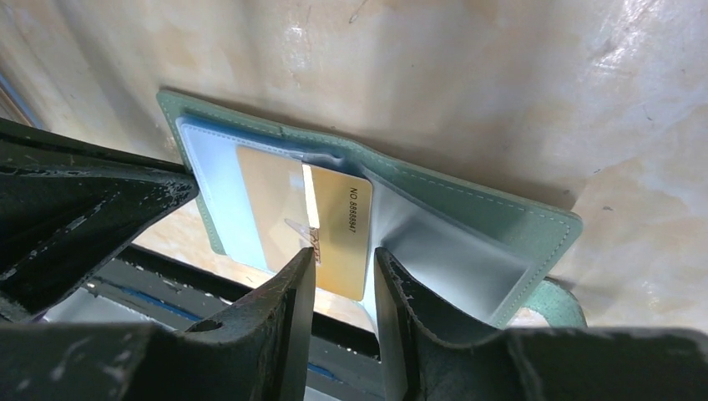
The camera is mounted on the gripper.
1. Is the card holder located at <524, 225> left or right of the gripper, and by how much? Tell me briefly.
60 mm right or so.
